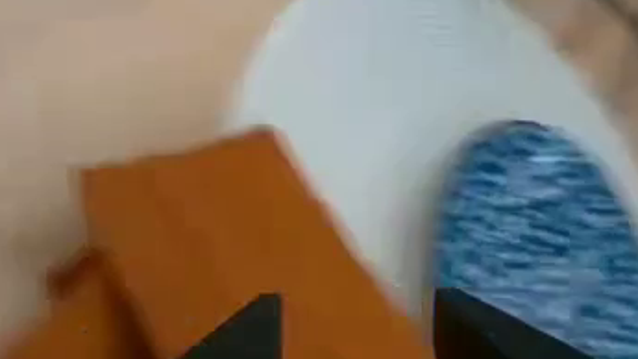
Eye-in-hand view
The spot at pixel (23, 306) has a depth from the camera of 183 millimetres.
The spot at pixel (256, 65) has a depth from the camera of 266 millimetres.
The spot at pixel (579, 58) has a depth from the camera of 462 millimetres.
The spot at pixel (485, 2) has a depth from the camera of 401 millimetres.
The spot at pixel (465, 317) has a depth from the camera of 89 millimetres.
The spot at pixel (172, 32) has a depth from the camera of 248 millimetres.
